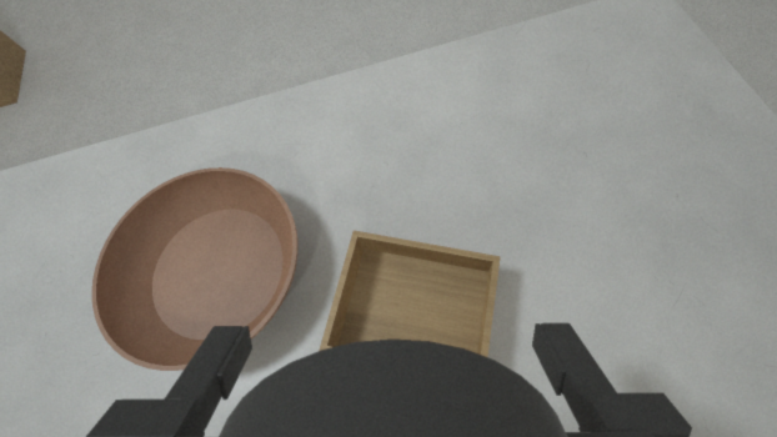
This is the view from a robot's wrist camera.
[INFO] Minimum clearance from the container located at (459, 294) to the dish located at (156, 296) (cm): 2.7 centimetres
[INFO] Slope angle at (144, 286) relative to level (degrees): 47°
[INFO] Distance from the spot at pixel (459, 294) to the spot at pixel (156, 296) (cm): 19.5 centimetres
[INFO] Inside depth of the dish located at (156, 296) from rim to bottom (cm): 2.6 centimetres
